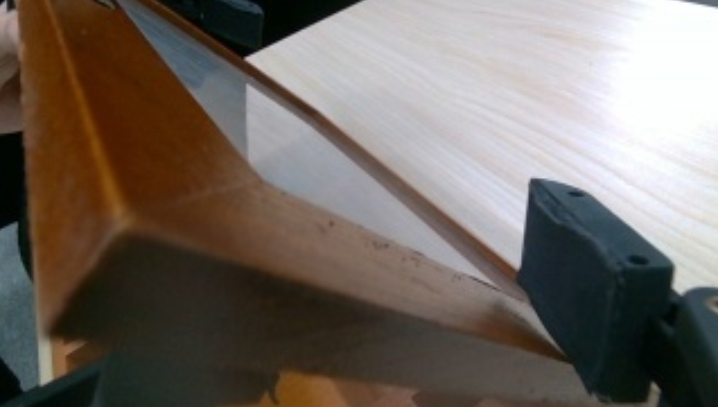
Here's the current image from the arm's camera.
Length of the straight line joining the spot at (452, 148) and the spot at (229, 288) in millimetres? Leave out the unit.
338
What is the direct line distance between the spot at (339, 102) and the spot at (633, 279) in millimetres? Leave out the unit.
412
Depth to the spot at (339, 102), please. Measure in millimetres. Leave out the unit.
463
